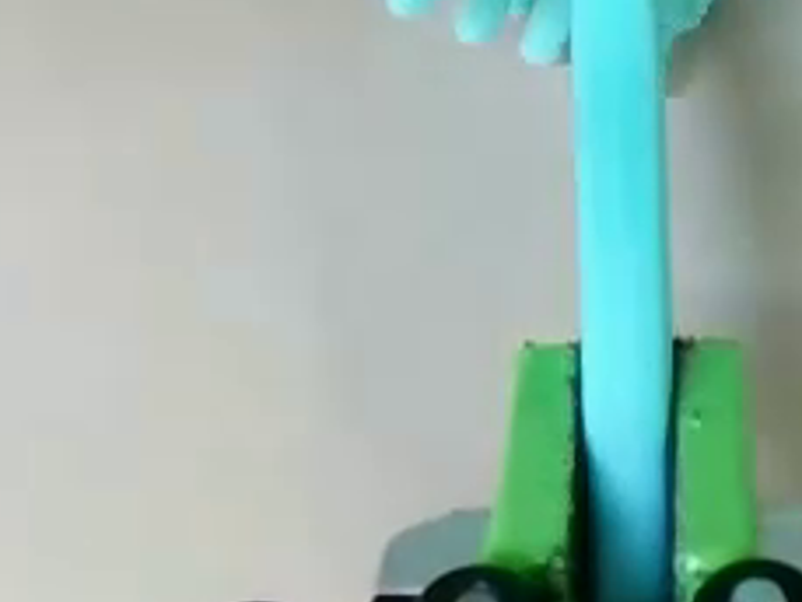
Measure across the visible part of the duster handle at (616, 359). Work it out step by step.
Real size ≈ 1.0 cm
Opposite edges: (577, 361), (675, 358)
Size in the image = √((675 - 577)² + (361 - 358)²) = 98 px
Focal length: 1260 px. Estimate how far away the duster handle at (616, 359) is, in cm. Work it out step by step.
Depth = focal length × real size / size in the image = 1260 × 1.0 / 98 = 12.9 cm
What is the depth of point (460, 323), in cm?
21.0
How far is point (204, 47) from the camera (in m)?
0.232
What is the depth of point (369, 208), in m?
0.217
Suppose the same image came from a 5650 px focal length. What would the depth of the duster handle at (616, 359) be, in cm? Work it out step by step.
Depth = focal length × real size / size in the image = 5650 × 1.0 / 98 = 57.7 cm
